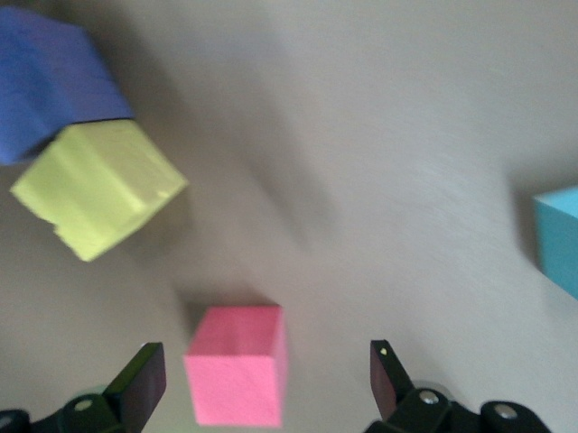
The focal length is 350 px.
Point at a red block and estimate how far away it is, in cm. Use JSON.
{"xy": [236, 358], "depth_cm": 22.4}
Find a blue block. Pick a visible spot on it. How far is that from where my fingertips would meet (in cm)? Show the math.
Where the fingertips would meet: at (268, 344), depth ≈ 16.4 cm
Blue block: at (556, 207), depth ≈ 21.2 cm
Forward = object depth - fingertip depth = 21.2 - 16.4 = 4.8 cm
Right of the fingertips ≈ 17.4 cm
Down from the fingertips ≈ -6.6 cm
Straight-line distance = sqrt(forward^2 + right^2 + down^2) = sqrt(4.8^2 + 17.4^2 + (-6.6)^2) = 19.2 cm
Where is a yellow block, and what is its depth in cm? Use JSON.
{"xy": [101, 179], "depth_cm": 19.2}
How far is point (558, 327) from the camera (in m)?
0.258
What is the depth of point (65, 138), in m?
0.188
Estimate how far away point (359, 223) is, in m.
0.248
